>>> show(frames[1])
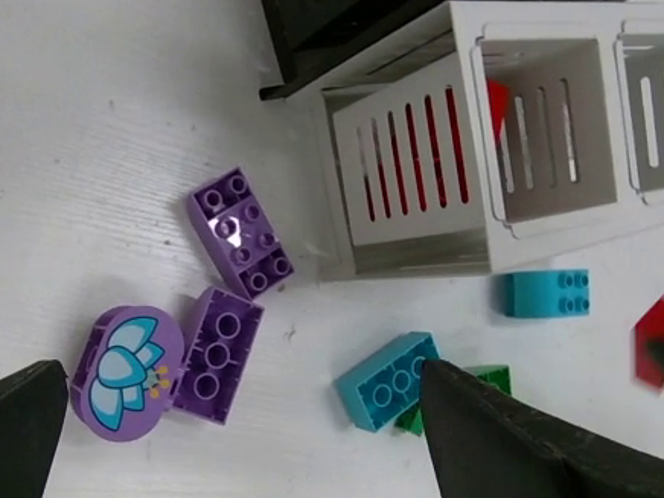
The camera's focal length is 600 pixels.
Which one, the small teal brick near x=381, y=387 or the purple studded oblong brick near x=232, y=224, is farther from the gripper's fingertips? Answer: The small teal brick.
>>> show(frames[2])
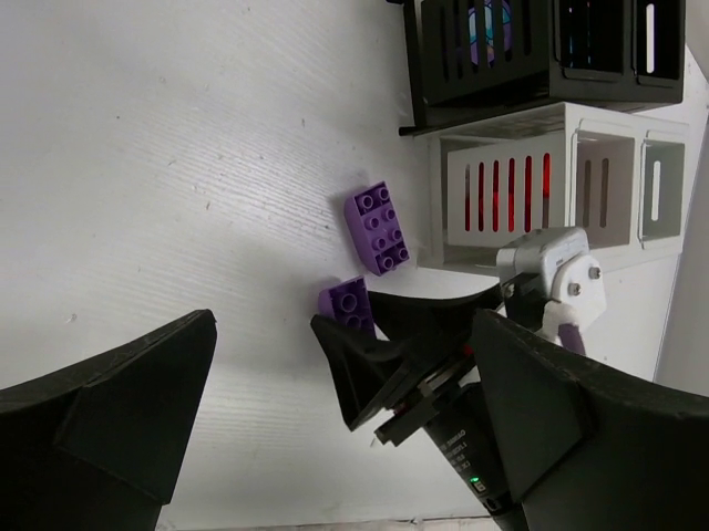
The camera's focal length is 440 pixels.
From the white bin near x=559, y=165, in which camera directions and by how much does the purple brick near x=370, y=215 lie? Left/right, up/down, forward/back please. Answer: Left by 4.4 in, down by 0.9 in, forward by 2.0 in.
